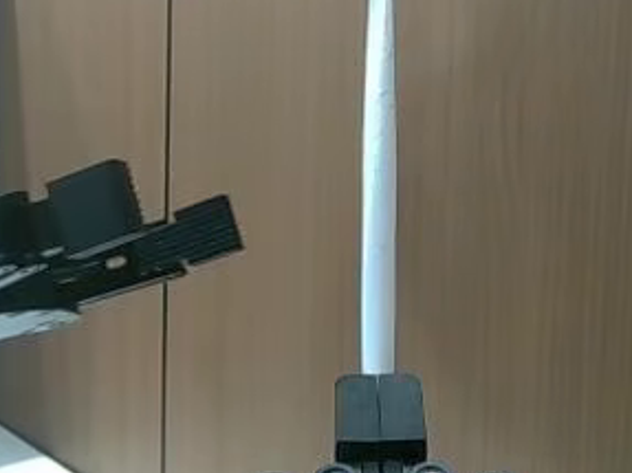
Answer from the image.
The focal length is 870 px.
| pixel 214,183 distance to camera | 0.64 meters |
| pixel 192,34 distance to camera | 0.65 meters |
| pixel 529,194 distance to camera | 0.43 meters |
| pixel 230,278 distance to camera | 0.63 meters |
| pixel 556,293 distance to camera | 0.43 meters |
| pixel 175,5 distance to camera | 0.67 meters |
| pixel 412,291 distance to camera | 0.50 meters |
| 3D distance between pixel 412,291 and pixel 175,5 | 0.32 meters |
